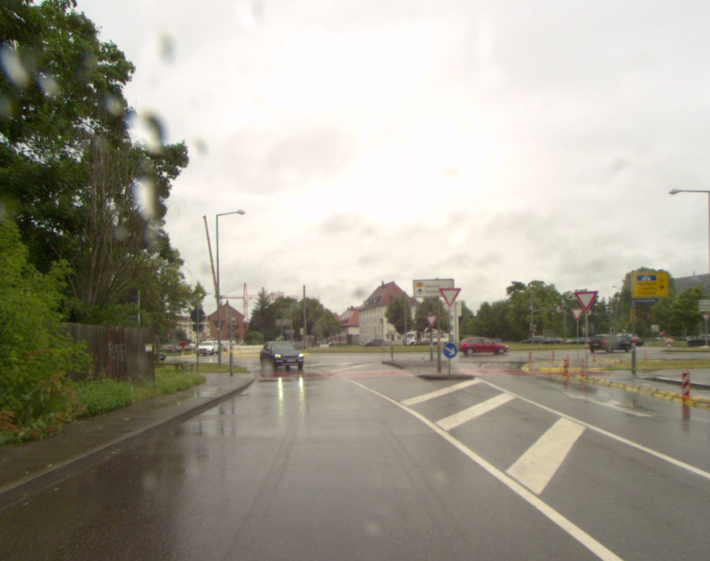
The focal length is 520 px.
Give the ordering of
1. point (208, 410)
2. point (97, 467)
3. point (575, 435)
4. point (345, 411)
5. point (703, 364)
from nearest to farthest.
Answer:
point (97, 467), point (575, 435), point (345, 411), point (208, 410), point (703, 364)

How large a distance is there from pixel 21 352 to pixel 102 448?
217 cm

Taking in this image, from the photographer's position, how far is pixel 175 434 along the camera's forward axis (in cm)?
970

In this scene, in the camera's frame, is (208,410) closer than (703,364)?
Yes

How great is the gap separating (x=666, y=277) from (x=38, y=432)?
23.9 m

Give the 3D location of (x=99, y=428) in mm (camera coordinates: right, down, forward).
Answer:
(-5441, 3144, 10694)

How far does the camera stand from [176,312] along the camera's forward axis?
35.0 m

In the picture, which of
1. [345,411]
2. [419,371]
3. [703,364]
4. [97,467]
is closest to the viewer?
[97,467]

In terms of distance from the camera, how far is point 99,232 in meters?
16.5

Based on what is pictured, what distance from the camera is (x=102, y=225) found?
54.1 feet

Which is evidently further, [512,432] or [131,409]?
[131,409]

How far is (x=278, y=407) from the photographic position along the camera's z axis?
13430mm

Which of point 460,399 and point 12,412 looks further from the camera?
point 460,399

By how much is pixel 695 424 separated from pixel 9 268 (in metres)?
14.9

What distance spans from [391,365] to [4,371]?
2418 cm

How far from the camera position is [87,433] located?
9930 mm

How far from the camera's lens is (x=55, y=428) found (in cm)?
796

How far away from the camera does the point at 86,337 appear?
12.4 m

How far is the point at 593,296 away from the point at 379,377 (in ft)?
30.4

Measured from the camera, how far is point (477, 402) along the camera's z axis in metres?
13.2

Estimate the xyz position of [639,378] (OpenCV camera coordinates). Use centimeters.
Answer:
(1207, 426, 2231)

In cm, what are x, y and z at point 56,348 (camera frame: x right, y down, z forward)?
(-571, 132, 979)

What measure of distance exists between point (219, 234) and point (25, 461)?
26.6 m
